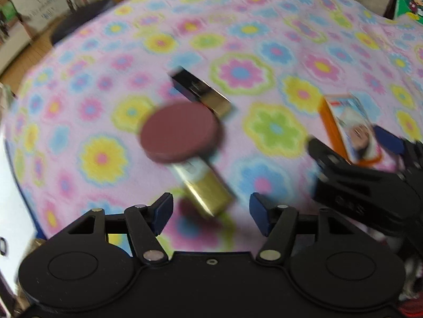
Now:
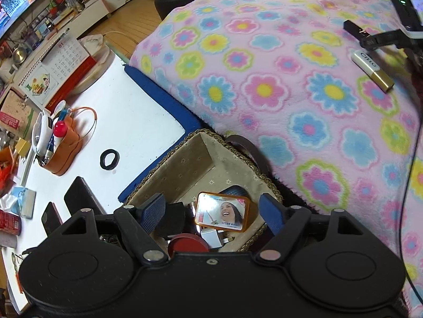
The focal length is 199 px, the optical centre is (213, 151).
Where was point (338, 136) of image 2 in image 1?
hidden
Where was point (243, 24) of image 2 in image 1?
[57, 103]
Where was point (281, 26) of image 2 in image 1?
[85, 103]
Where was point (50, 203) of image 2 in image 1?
out of view
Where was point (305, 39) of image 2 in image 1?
[102, 124]
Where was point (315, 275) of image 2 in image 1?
on the gripper
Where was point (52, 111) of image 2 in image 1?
out of view
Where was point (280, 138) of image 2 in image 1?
hidden
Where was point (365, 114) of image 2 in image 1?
hidden
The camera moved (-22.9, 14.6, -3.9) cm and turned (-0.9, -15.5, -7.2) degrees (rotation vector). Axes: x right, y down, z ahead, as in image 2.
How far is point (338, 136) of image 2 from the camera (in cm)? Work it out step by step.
Same point in image 1: hidden, so can't triangulate
Depth by eye ≈ 21.6 cm
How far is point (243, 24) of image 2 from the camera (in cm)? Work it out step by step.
Same point in image 1: (57, 103)
Lens distortion: too large to triangulate
Depth by eye ≈ 33.7 cm
